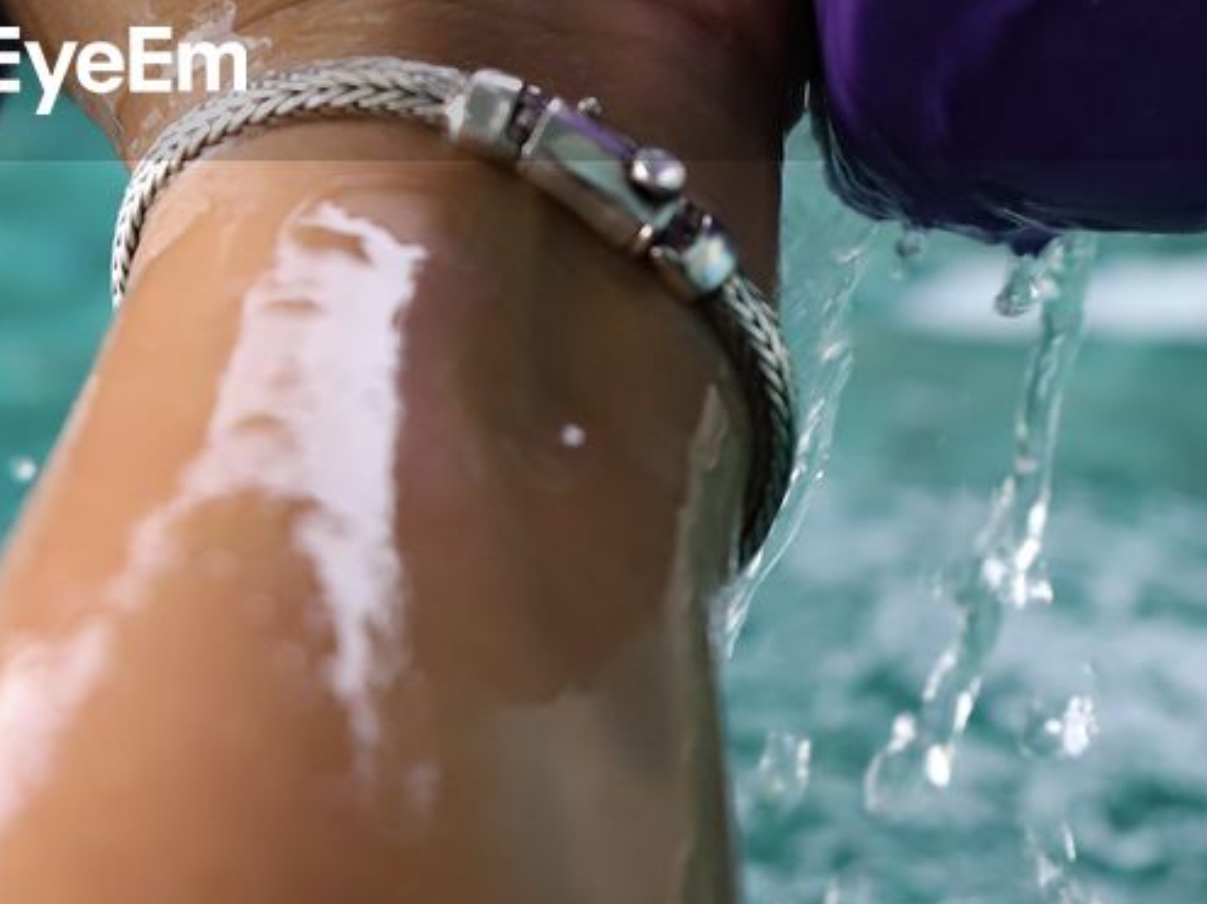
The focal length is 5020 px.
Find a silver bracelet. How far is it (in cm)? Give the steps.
Location: (547, 164)
Edges: (223, 96), (791, 352)
Size in the image = sqrt((791 - 223)^2 + (352 - 96)^2) = 623 px
Actual size ≈ 5.8 cm
Distance from the camera = focal length * actual size / size in the image = 5020 * 5.8 / 623 = 46.7 cm
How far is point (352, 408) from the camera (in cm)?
42.1
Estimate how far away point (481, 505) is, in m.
0.42
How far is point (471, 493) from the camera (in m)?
0.42
